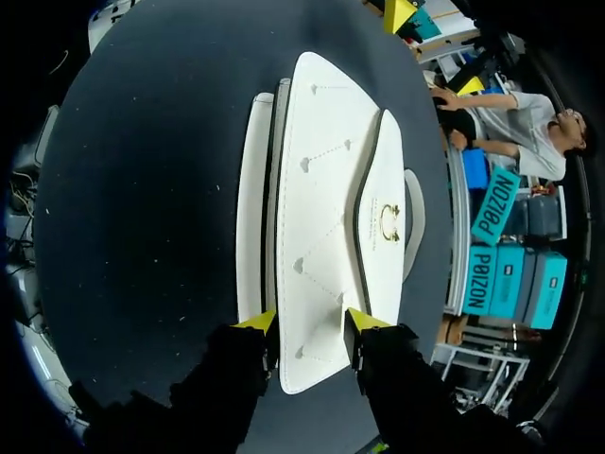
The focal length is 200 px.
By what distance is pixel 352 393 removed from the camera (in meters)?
0.209

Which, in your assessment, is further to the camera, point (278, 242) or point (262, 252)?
point (262, 252)

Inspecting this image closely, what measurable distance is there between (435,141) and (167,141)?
1.666 ft

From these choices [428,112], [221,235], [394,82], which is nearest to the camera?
[221,235]

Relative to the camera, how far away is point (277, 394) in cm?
14.2

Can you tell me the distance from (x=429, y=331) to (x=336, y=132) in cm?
48.1

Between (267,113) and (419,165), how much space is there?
0.276 meters

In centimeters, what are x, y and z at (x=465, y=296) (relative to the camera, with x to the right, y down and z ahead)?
(76.5, 31.1, 75.3)

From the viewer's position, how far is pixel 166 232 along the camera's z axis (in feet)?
0.319

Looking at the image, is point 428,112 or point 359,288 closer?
point 359,288

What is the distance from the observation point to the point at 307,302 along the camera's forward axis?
9.8 cm

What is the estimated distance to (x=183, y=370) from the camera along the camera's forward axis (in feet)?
0.314

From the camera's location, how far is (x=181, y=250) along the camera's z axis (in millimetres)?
103

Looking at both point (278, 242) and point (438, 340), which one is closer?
point (278, 242)

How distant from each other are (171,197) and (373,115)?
0.158 meters

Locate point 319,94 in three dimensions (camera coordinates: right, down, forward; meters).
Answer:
(0.003, -0.082, 0.096)

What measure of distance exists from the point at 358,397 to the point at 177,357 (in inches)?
10.30

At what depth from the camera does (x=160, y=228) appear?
0.310ft

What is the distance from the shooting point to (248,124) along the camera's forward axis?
12.6 centimetres

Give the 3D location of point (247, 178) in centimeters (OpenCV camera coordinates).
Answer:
(-4.5, -3.8, 12.7)

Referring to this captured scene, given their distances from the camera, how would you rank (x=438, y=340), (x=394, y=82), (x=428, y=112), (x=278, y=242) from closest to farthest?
(x=278, y=242) → (x=394, y=82) → (x=428, y=112) → (x=438, y=340)

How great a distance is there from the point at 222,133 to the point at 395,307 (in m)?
0.193

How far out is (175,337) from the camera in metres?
0.096
